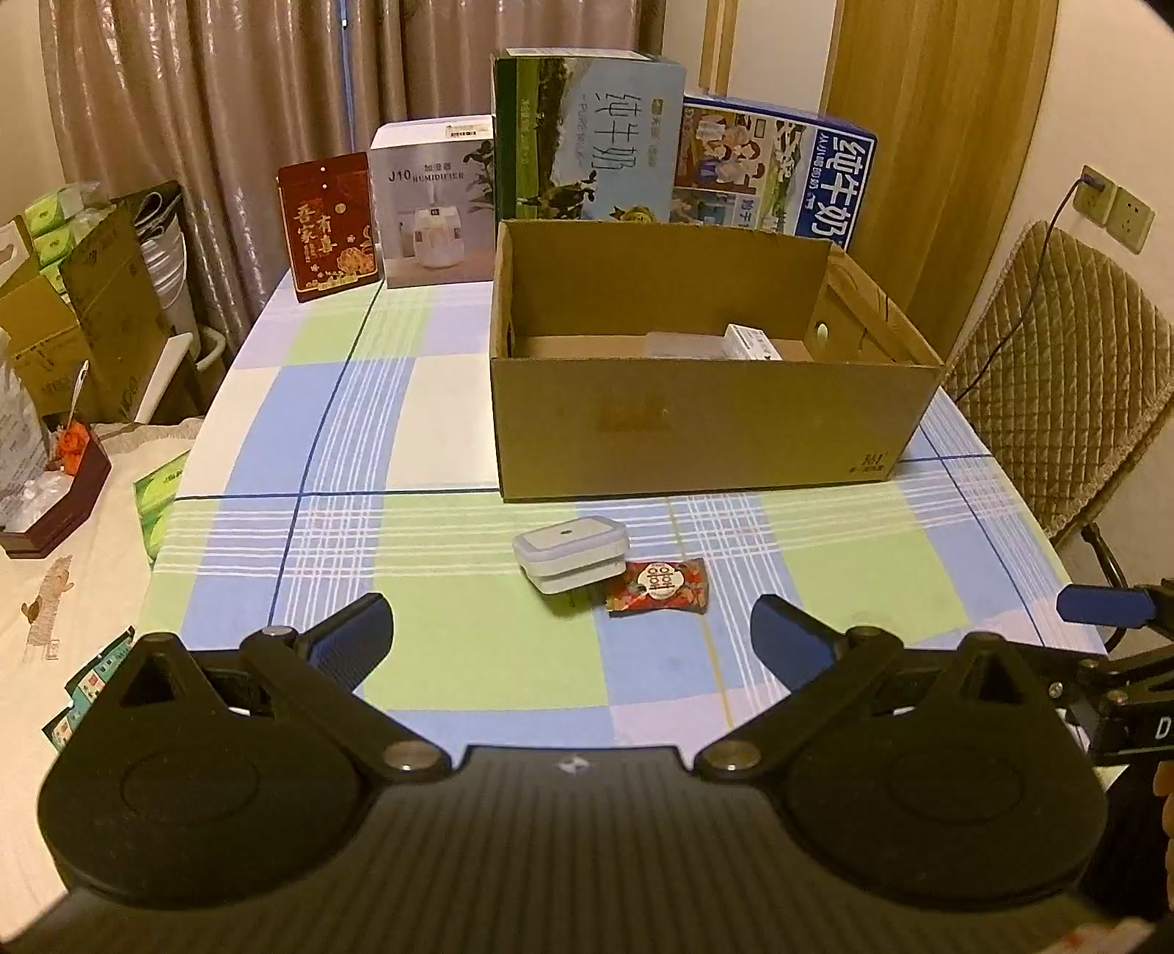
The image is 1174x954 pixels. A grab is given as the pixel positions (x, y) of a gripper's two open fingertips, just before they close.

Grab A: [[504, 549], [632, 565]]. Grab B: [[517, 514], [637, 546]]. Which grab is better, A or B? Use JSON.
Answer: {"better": "A", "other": "slips"}

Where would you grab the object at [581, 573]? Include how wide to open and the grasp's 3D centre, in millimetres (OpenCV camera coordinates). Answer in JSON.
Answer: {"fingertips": [[503, 574], [632, 538]], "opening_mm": 87, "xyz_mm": [-2, 56, 340]}

